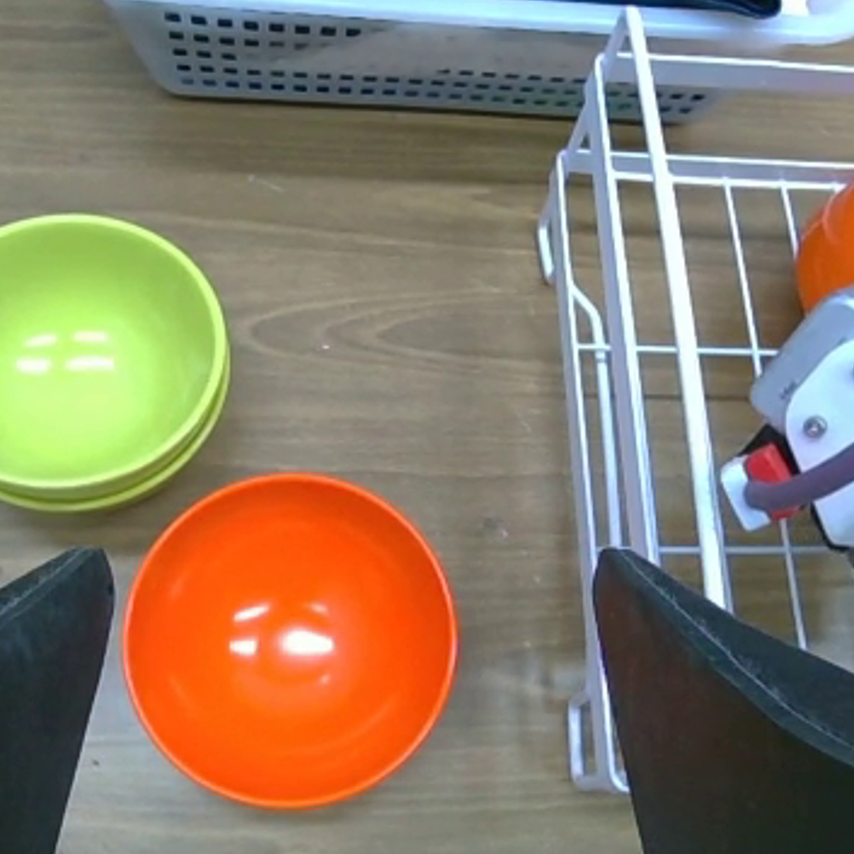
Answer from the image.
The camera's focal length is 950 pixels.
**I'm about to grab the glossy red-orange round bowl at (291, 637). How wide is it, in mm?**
approx. 111 mm

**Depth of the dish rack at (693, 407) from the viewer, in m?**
approx. 0.267 m

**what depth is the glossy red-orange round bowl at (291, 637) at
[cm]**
approx. 34.9 cm

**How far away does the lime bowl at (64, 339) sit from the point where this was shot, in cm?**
approx. 36.6 cm

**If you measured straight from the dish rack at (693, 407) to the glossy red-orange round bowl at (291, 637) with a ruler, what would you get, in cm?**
approx. 16.7 cm

